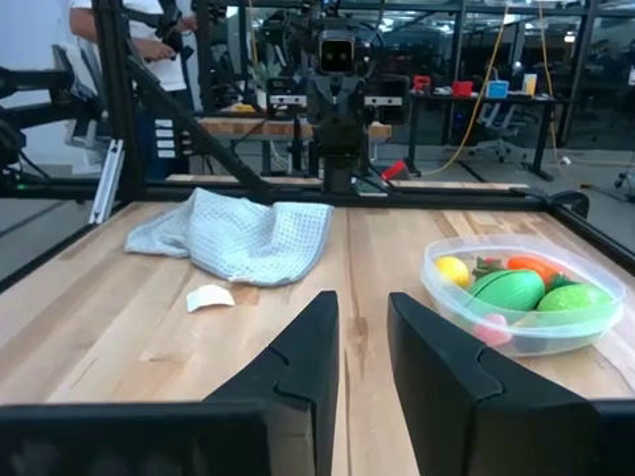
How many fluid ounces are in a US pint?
There are 16 US fluid ounces in a US pint.

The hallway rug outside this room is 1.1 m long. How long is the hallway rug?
The hallway rug is 1.1 m long.

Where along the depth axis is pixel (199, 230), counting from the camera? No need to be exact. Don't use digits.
five hundred forty-eight millimetres

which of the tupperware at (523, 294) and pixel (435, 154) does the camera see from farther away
pixel (435, 154)

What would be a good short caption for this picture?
Robot gripper over a wooden workbench

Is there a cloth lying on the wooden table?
Yes, a light-coloured cloth is lying on the table.

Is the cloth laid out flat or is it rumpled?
It is rumpled, with raised folds.

